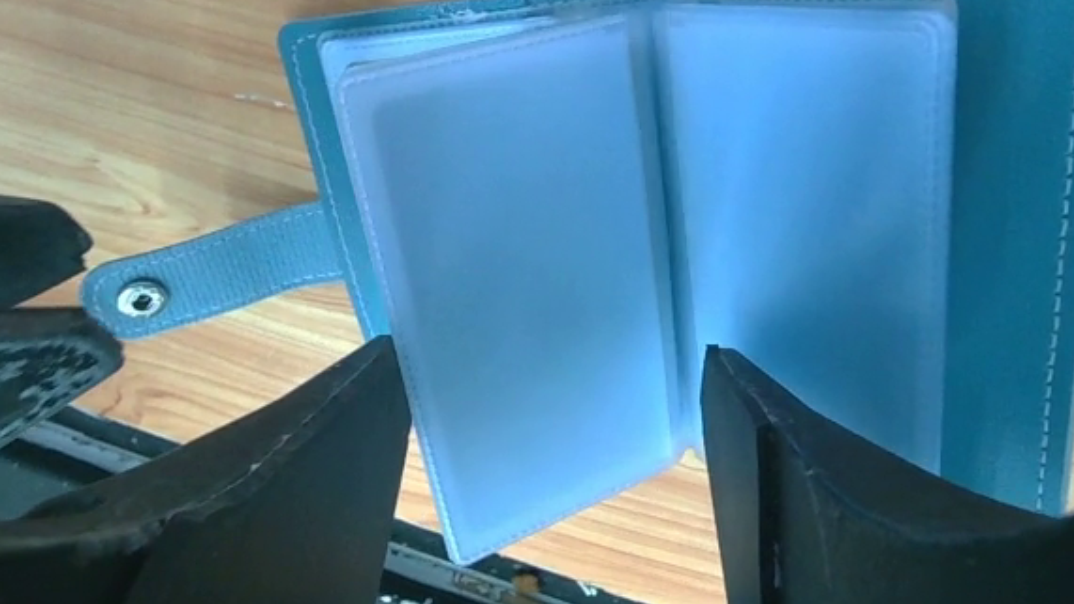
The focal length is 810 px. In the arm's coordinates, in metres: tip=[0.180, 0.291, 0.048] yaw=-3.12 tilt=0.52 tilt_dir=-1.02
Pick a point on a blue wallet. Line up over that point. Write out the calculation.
Blue wallet: pixel (762, 160)
Spot straight below the gripper: (554, 358)
Error right in the picture ≈ 0.035 m
Error up in the picture ≈ 0.040 m
Picture right, in the arm's axes = (cos(yaw), sin(yaw)) = (cos(-3.12), sin(-3.12)) = (-1.000, -0.022)
Picture up, in the arm's axes = (-sin(yaw), cos(yaw)) = (0.022, -1.000)
Move = error right × picture right + error up × picture up = 0.035 × (-1.000, -0.022) + 0.040 × (0.022, -1.000) = (-0.034, -0.041) m
New position = tip + move = (0.180, 0.291) + (-0.034, -0.041) = (0.146, 0.250) m
Distance to move = √((-0.034)² + (-0.041)²) = 0.053 m
Lined up to begin with (within 0.02 m)? 0.053 ≥ 0.02, so no
